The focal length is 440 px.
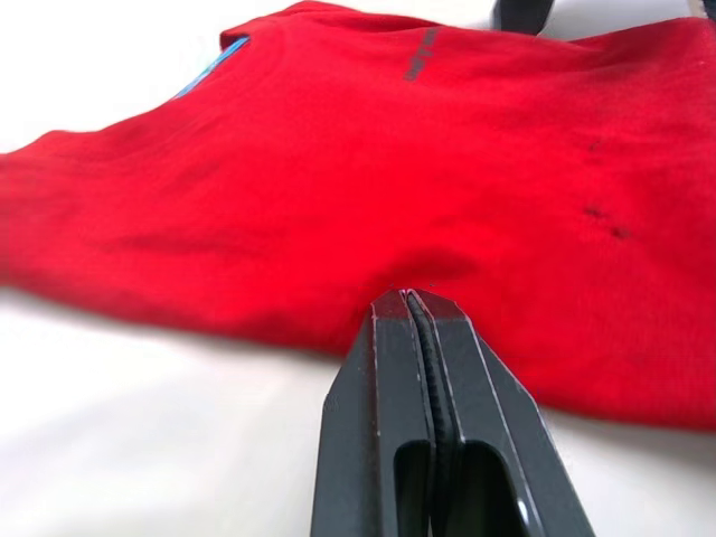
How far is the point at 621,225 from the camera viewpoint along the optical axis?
0.111 meters

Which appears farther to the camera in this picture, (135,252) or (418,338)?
(135,252)

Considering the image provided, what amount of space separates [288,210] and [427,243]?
0.040 metres

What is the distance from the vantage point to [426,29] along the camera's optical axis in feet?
0.632

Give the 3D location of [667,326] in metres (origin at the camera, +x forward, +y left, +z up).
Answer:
(0.091, -0.065, -0.012)

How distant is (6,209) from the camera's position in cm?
12.8

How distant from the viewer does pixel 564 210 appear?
0.114 metres

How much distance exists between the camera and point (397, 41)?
0.189 metres

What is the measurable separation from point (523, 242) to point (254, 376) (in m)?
0.071

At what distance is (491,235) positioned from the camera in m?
0.110

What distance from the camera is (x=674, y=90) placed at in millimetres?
148

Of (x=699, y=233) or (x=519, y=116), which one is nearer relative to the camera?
(x=699, y=233)

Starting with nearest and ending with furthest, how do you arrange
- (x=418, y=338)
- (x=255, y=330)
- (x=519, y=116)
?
(x=418, y=338) < (x=255, y=330) < (x=519, y=116)

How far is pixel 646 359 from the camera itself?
0.087m

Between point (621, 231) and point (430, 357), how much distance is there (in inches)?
2.89

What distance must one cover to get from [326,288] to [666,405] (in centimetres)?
7.3

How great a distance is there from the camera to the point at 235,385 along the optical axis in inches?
3.88

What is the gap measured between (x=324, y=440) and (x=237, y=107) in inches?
5.21

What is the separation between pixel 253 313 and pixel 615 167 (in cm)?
10.9

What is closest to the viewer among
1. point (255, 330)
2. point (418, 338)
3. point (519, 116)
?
point (418, 338)

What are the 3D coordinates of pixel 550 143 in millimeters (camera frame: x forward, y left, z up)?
(135, -60, 38)

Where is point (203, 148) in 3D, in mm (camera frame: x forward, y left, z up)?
(141, 50, 38)
